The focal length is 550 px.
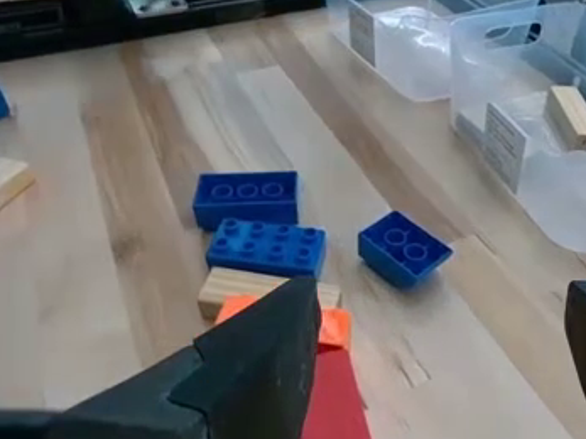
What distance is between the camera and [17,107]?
0.501m

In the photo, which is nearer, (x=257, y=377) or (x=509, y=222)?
(x=257, y=377)

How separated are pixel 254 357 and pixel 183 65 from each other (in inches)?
19.89

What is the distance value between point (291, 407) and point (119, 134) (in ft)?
1.330

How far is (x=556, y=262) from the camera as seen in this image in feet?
1.076

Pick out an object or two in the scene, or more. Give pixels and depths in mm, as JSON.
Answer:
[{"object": "blue blocks", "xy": [254, 230], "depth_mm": 344}]

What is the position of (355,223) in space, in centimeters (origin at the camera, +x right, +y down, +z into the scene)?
(4.3, 0.3, 36.8)

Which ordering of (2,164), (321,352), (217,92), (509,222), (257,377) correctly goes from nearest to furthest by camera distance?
(257,377) → (321,352) → (509,222) → (2,164) → (217,92)

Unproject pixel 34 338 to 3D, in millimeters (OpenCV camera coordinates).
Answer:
(-135, 64, 324)

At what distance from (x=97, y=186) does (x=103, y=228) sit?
0.153 ft

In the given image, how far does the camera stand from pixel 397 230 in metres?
0.331

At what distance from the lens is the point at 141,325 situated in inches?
12.74

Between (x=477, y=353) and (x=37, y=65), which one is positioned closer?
(x=477, y=353)

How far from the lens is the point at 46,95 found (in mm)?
513

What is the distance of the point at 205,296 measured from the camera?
1.034 ft

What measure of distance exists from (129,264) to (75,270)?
31 millimetres

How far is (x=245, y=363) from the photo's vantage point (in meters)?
0.074

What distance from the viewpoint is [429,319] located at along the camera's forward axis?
307 millimetres
